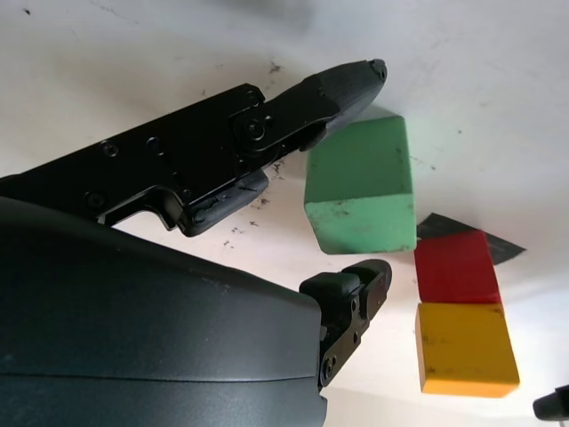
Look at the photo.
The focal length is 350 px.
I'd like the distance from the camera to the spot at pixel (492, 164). around 18.4 cm
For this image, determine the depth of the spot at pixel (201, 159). around 8.6 cm
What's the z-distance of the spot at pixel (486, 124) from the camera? around 16.5 cm
